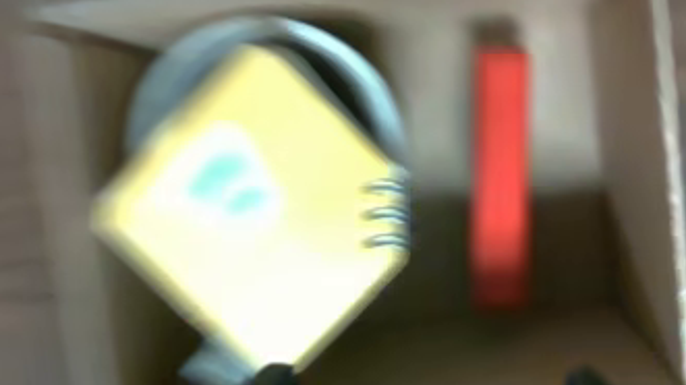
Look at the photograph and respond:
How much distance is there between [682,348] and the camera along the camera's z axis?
0.195 m

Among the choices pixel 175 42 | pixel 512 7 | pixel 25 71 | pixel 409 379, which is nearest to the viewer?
pixel 409 379

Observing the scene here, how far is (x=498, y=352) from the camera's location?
0.824 feet

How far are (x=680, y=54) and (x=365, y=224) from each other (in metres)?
0.171

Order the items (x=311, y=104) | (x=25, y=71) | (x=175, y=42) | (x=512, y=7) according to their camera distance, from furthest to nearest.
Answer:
1. (x=25, y=71)
2. (x=512, y=7)
3. (x=175, y=42)
4. (x=311, y=104)

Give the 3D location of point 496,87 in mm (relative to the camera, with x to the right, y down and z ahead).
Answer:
(60, -41, 256)

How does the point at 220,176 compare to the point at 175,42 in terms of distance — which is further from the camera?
the point at 175,42

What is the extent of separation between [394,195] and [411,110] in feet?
0.324

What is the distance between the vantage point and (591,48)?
0.281 metres

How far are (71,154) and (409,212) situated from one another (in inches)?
5.56

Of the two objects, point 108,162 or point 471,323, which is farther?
point 471,323

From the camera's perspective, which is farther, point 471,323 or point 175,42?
point 471,323

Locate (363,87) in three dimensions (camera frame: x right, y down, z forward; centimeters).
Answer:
(0.8, -3.6, 22.8)

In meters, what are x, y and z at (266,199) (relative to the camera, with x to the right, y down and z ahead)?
(-0.023, 0.002, 0.213)

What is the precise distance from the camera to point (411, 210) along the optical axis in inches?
11.98

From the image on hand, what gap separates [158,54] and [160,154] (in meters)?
0.075

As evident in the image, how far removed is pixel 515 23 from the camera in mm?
287

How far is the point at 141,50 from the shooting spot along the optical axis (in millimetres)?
269

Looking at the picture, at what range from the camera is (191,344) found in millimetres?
279

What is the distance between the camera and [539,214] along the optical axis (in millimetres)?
293

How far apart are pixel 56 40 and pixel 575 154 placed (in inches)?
8.11

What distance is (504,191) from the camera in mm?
256

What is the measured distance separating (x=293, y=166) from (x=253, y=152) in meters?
0.013
